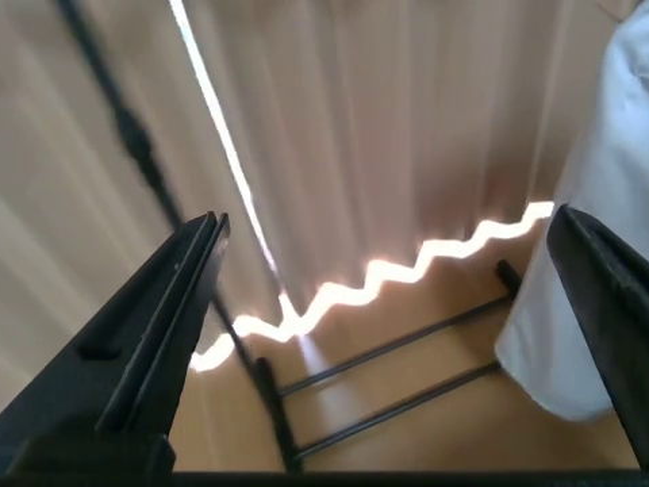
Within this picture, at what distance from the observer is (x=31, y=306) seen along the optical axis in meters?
0.950

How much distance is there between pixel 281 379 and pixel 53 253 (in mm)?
611

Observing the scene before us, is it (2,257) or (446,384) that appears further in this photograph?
(446,384)

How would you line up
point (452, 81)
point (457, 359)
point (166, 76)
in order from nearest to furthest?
point (166, 76)
point (452, 81)
point (457, 359)

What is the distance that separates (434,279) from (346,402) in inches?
17.70

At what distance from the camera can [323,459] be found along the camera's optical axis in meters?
1.024

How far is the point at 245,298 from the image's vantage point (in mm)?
1133

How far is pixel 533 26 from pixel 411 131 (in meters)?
0.326

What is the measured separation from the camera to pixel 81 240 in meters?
0.879

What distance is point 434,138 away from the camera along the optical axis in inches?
39.13

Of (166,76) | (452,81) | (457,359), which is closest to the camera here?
(166,76)

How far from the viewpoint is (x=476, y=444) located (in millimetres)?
990

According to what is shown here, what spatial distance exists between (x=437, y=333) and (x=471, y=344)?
93 millimetres

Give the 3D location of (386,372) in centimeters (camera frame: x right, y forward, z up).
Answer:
(16.3, 114.0, -33.7)

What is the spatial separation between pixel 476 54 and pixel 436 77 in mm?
96

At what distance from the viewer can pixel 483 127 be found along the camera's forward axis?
1018 millimetres

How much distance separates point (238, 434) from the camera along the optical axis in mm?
1093

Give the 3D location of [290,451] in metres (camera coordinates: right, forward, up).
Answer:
(-0.078, 1.032, -0.484)

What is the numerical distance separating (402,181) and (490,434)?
0.628 metres

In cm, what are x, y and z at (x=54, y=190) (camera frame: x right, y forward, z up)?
(-46.6, 79.5, 9.3)

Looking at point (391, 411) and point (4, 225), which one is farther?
point (391, 411)

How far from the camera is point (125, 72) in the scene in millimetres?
716

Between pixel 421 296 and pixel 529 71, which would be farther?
pixel 421 296
